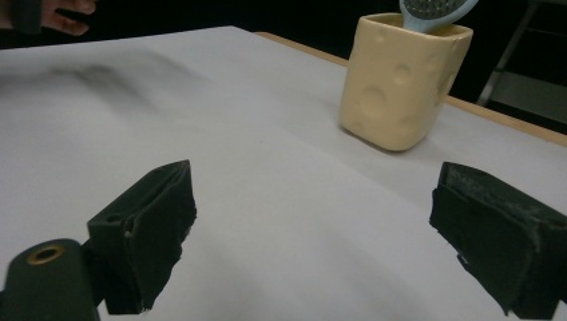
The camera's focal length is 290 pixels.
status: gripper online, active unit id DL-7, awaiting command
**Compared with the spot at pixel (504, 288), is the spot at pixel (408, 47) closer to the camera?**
no

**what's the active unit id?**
DL-7

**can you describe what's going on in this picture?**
a pale yellow holder with round dimples stands on a white tabletop, with a light blue-grey tool with a perforated-looking head sticking out of it. two dark gripper fingers reach in from the bottom corners. part of a person's hand shows at the top left, and the background is mostly dark.

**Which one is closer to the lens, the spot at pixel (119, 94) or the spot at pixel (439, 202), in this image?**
the spot at pixel (439, 202)

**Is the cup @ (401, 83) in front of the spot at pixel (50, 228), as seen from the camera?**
no

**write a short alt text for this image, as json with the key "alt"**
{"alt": "yellow dimpled holder on a white table, seen between two dark gripper fingers"}

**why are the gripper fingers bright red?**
they aren't, they're dark, nearly black

